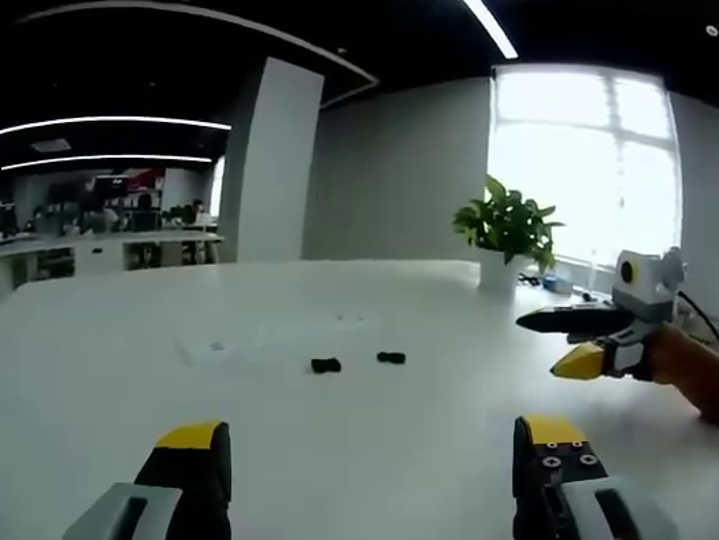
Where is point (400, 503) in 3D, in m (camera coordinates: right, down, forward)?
(0.023, 0.135, 0.127)

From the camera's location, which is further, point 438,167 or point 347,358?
point 438,167

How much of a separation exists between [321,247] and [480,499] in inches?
134.66

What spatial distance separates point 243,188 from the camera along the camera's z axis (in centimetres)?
230.7

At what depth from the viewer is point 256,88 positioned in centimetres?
222.5

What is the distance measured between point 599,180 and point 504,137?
945 millimetres

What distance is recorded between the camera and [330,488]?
0.447 feet

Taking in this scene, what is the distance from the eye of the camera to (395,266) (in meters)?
1.10

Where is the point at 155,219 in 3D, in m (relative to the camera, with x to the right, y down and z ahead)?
(-2.441, -0.640, 2.816)

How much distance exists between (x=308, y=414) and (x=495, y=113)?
2.89 m

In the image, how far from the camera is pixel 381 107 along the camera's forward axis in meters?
2.90

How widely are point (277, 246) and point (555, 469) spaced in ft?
9.09

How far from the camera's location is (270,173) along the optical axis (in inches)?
97.40

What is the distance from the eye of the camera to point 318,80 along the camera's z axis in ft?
8.66

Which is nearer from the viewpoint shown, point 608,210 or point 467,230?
point 467,230

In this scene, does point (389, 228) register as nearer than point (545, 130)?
No

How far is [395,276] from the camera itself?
89.1 cm

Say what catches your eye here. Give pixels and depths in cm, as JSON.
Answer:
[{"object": "potted plant", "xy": [507, 226], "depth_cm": 77.9}, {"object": "table", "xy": [366, 480], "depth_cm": 14.6}]
